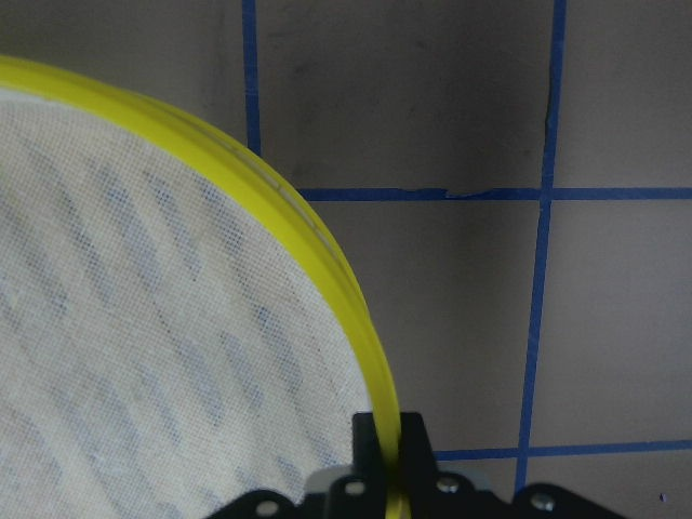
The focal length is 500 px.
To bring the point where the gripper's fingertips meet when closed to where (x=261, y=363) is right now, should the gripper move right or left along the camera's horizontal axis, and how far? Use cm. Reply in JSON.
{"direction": "left", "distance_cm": 4.1}

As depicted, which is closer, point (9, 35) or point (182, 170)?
point (182, 170)

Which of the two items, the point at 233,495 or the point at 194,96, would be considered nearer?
the point at 233,495

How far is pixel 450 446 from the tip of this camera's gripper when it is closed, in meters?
0.323

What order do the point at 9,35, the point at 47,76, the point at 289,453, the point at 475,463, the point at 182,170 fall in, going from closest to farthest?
the point at 47,76, the point at 182,170, the point at 289,453, the point at 9,35, the point at 475,463

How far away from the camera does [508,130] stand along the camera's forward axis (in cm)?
39.6

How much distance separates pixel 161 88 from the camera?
37.3 cm

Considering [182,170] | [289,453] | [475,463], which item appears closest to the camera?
[182,170]

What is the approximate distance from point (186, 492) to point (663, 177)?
421 millimetres

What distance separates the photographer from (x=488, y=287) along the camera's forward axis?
42.3cm

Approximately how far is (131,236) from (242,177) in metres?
0.071

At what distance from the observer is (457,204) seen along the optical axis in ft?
1.332

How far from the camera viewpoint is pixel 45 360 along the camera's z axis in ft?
0.563

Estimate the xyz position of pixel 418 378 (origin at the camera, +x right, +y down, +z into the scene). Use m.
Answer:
(0.058, 0.107, 0.437)

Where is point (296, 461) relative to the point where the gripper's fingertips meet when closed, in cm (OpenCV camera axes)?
(-3.0, 1.0, 1.0)

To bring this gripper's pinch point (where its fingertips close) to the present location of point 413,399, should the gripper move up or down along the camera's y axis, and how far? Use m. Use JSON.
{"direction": "down", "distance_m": 0.066}

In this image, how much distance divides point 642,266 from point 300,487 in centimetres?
37.9

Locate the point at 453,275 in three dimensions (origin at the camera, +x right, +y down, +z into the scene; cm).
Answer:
(8.5, 1.6, 41.9)

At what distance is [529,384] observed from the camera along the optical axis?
1.458ft

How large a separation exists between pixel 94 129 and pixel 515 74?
33.3cm

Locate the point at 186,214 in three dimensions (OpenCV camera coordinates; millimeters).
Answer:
(-51, -13, 154)

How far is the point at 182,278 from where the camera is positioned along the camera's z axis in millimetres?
161

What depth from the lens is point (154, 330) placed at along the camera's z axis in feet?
0.545

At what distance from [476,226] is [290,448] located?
28.4 centimetres

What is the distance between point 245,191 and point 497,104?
333 millimetres

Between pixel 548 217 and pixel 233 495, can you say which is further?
pixel 548 217

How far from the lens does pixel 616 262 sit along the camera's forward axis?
0.426m
